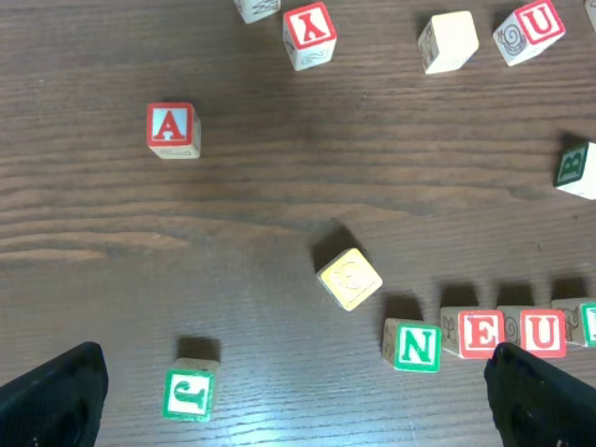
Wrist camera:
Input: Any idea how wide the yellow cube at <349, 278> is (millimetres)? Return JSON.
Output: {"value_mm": 32}
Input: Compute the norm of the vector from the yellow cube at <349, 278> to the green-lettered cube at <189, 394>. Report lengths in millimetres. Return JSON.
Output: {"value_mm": 123}
